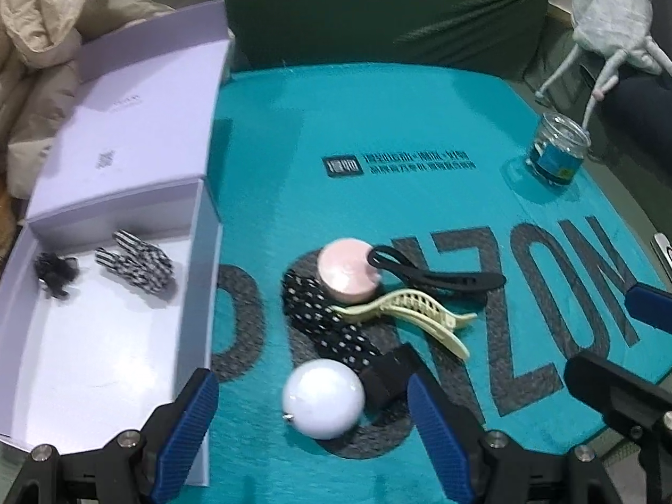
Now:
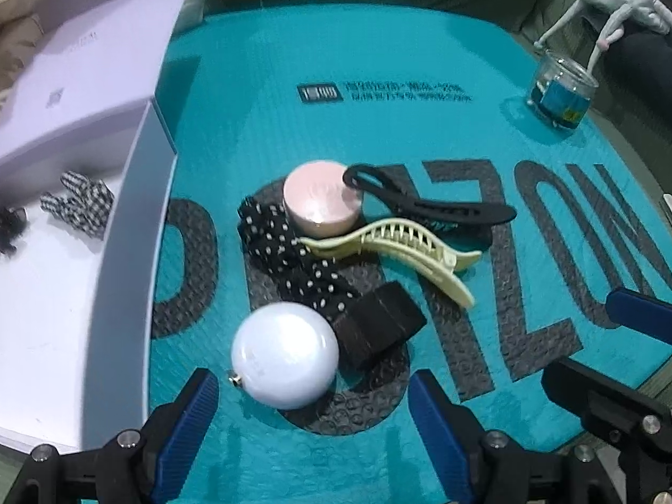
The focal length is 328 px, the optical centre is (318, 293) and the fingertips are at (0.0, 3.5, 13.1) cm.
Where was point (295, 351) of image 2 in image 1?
[329, 395]
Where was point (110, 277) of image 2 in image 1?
[178, 334]
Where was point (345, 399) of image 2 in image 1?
[367, 431]
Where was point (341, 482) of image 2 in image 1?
[364, 495]
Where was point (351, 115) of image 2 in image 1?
[370, 188]
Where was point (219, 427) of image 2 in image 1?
[269, 453]
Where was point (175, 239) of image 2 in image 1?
[226, 301]
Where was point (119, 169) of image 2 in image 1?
[170, 233]
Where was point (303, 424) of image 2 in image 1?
[334, 451]
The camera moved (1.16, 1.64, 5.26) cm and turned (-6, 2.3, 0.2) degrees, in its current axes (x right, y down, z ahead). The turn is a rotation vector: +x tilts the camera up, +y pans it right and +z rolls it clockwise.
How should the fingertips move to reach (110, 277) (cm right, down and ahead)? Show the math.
Same point in image 1: (178, 334)
Lens distortion: too large to triangulate
Depth by eye ≈ 14.4 cm
Right of the camera ≈ -10.7 cm
Down from the camera ≈ -0.8 cm
Offset = (right, down, depth) − fingertips = (-10.7, -0.8, 14.4) − (0.0, 3.5, 13.1) = (-10.7, -4.3, 1.3) cm
Between the fingers? no
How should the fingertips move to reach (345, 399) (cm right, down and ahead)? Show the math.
Same point in image 1: (367, 431)
Lens distortion: small
Without the rotation = (367, 431) rotated by (6, -2.3, -0.2) degrees = (352, 391)
Parallax in y = 391 − 399 = -8 px, too small to triangulate
Depth by eye ≈ 17.2 cm
Right of the camera ≈ 1.5 cm
Down from the camera ≈ 5.8 cm
Offset = (right, down, depth) − fingertips = (1.5, 5.8, 17.2) − (0.0, 3.5, 13.1) = (1.5, 2.3, 4.1) cm
Between the fingers? no
